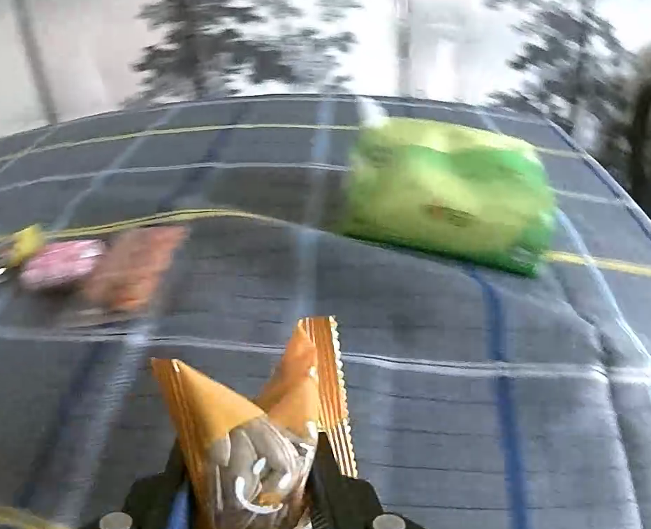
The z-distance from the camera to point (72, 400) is 17.4 cm.
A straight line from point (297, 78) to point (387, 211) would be 86.1 cm long.
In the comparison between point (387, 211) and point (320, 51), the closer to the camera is point (387, 211).
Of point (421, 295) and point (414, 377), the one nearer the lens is point (414, 377).
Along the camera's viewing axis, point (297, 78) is 99.8 cm out.
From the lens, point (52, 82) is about 95.8 cm away.
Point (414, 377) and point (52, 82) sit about 124.2 cm from each other.
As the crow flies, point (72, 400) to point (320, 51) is 99.0 cm.
